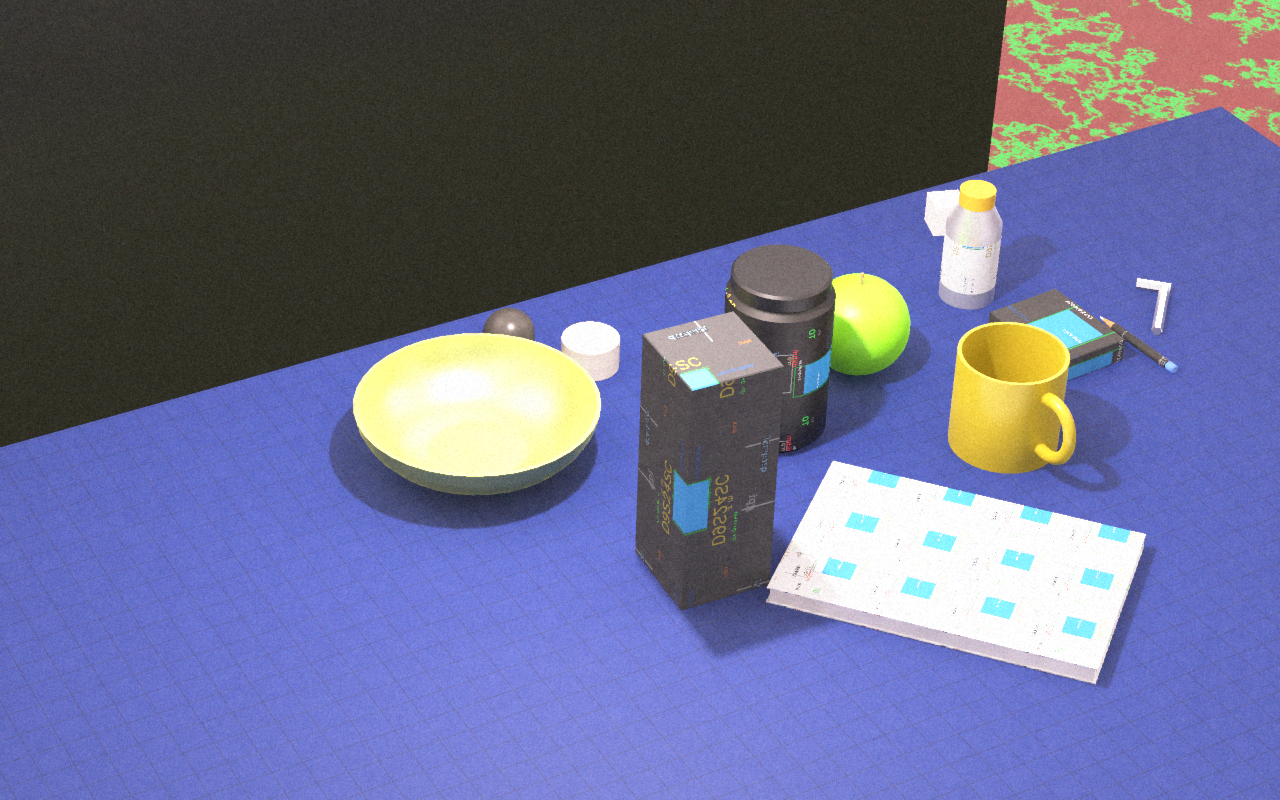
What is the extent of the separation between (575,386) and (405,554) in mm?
213

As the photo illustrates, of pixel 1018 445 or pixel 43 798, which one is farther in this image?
pixel 1018 445

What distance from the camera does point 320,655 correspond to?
77.96 inches

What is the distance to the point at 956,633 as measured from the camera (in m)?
1.998

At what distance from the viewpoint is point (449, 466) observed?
2159 millimetres

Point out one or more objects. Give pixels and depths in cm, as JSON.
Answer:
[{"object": "bottle", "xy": [971, 248], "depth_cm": 233.2}, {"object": "book", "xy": [959, 571], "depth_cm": 205.5}]

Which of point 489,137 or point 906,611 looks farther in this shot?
point 489,137

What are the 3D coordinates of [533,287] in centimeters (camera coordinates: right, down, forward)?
(-10.7, -11.3, 283.3)

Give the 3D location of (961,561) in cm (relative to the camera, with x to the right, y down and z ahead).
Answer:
(23.6, 11.9, 206.5)

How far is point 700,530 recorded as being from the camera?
1995mm

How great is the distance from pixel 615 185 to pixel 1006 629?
94.2 centimetres

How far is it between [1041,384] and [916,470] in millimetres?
121

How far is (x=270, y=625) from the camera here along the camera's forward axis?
2005mm

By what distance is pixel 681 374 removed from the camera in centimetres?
193.3

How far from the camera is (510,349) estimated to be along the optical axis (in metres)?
2.228

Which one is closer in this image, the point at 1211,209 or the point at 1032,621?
the point at 1032,621

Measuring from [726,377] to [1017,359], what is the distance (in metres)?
0.371

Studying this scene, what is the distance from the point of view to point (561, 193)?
109.73 inches
